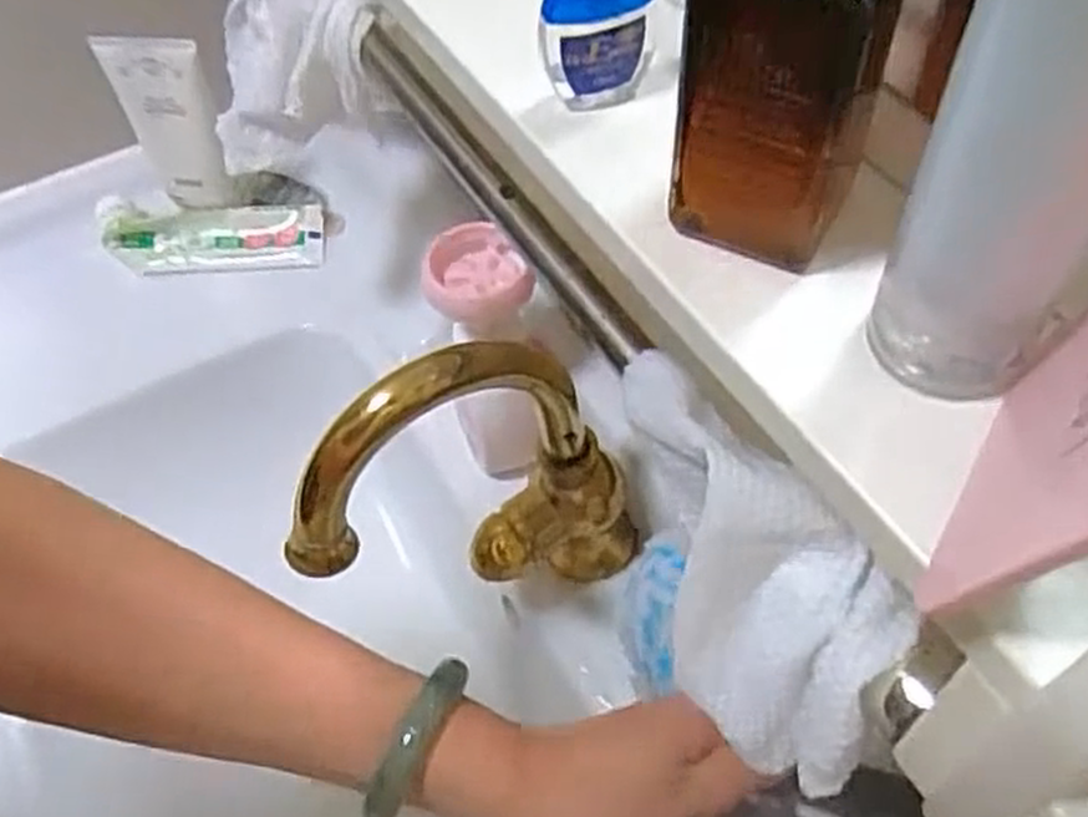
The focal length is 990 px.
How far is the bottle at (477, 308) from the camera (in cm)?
62.6
